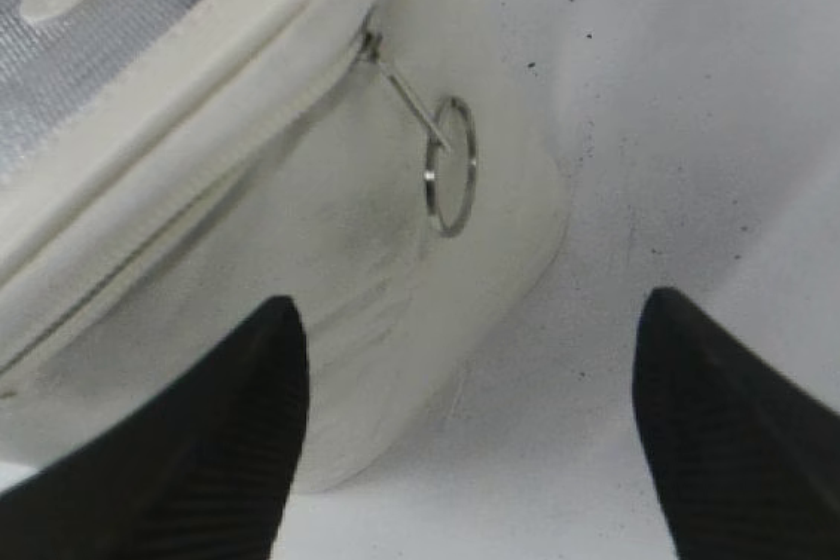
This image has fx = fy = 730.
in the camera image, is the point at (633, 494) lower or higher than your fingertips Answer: Lower
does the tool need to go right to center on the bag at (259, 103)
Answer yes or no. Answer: No
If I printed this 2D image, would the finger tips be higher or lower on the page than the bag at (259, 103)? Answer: Lower
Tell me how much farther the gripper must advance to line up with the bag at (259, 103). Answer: 1.3 centimeters
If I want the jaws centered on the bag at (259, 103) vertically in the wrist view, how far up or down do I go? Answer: Up by 4.0 centimeters
